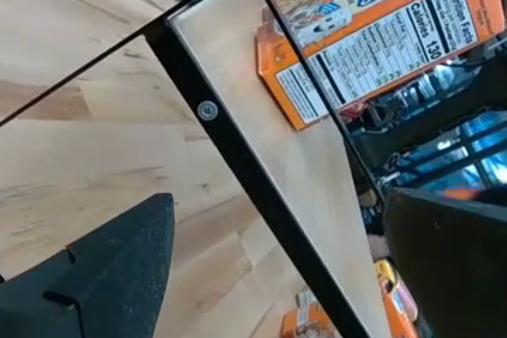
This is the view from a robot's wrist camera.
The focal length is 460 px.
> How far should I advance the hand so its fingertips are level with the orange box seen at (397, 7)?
About 4.7 inches
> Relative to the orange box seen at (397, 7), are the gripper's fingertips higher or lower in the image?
Lower
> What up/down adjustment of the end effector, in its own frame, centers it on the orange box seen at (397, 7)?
1.5 inches up
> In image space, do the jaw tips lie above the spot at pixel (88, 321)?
Yes
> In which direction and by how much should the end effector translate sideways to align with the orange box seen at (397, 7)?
2.5 inches to the right
